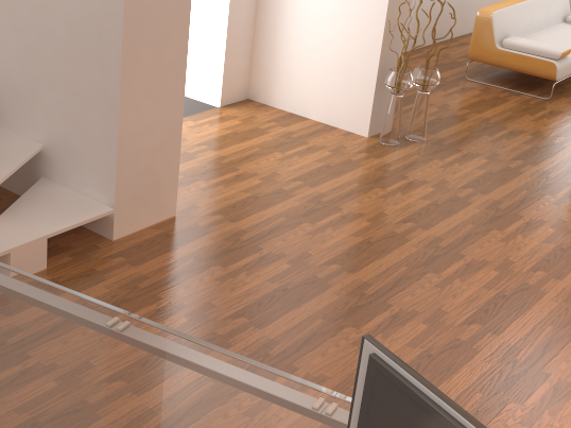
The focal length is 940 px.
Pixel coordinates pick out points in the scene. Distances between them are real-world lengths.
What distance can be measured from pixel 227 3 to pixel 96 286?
312 centimetres

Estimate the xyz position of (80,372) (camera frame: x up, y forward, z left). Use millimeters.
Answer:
(-435, 2573, 565)

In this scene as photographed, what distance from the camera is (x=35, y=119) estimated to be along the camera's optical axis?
508 centimetres

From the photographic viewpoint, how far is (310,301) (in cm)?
463

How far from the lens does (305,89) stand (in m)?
7.16

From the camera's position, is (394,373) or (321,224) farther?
(321,224)

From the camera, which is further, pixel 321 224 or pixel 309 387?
pixel 321 224

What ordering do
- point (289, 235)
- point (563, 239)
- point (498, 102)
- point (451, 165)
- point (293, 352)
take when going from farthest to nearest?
point (498, 102) → point (451, 165) → point (563, 239) → point (289, 235) → point (293, 352)

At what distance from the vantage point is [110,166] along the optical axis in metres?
4.82

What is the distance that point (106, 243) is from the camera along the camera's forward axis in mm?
4928

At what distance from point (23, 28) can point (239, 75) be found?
261cm

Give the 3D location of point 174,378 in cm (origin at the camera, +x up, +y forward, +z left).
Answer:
(-45, 260, 31)

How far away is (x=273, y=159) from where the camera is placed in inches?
249

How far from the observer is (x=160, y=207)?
17.1ft

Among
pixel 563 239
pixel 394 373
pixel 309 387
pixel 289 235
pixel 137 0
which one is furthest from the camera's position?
pixel 563 239

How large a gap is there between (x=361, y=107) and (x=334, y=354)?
3.05 m

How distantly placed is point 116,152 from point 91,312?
6.62ft

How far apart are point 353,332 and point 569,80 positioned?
219 inches

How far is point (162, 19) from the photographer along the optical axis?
15.5 ft

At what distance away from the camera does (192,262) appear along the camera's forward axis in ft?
15.9

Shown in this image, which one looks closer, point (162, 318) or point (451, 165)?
point (162, 318)

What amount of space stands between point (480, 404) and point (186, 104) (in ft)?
15.4

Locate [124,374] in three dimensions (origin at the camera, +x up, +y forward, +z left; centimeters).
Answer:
(-44, 259, 44)
